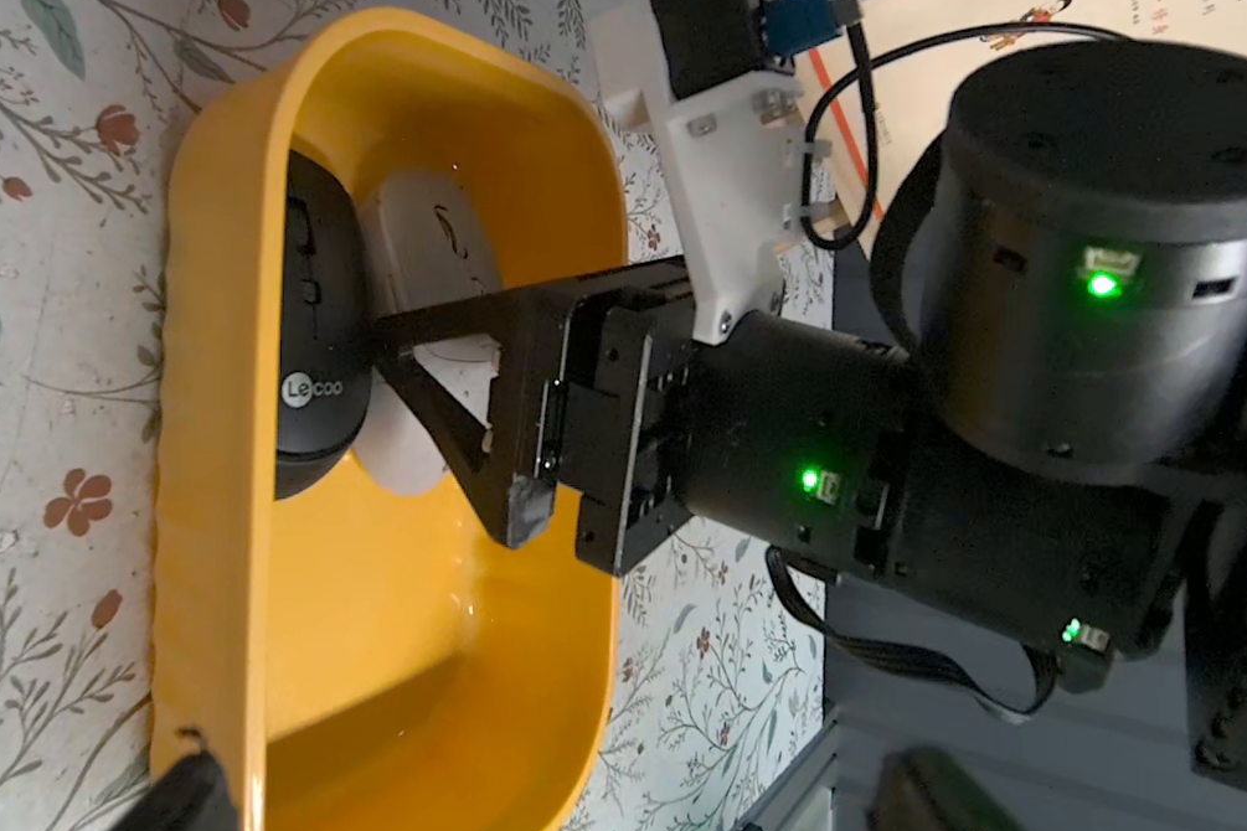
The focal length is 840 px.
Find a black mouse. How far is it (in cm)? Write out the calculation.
Pixel: (323, 297)
Opposite edges: (322, 476), (329, 174)
Size in pixels = √((329 − 322)² + (476 − 174)²) = 302 px
Real size ≈ 8.3 cm
Distance from the camera = focal length × real size ÷ size in pixels = 840 × 8.3 ÷ 302 = 23.1 cm
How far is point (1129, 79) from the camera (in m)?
0.134
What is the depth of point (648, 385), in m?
0.192
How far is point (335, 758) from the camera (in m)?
0.283
